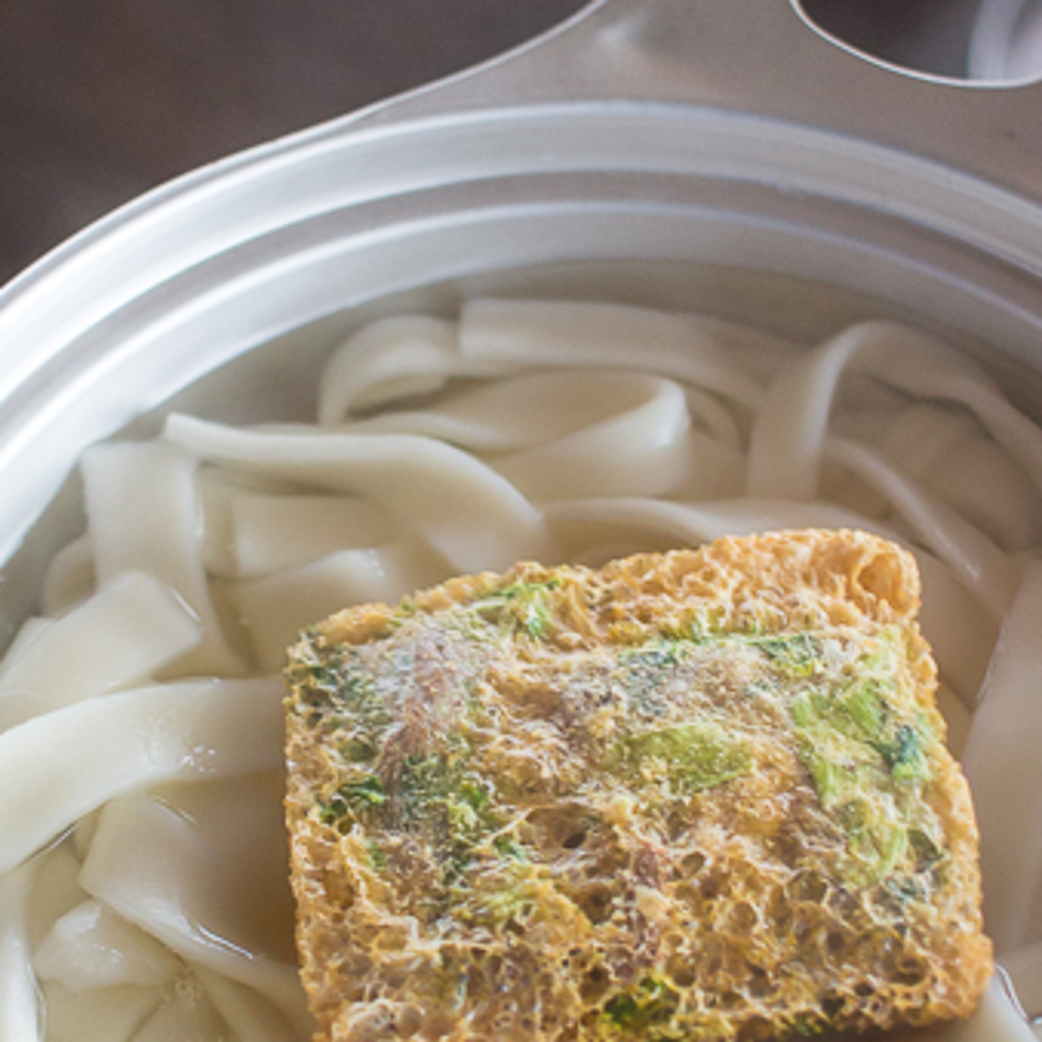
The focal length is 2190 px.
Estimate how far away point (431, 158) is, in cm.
27.6
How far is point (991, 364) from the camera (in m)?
0.279
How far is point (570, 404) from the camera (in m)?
0.283
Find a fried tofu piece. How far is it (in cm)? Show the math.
Position in the image: (625, 816)
Edges: (293, 877), (951, 760)
Apparent size = sqrt((951 - 293)^2 + (877 - 760)^2) = 668 px
Real size: about 6.9 cm
Distance = focal length * real size / apparent size = 2190 * 6.9 / 668 = 22.6 cm
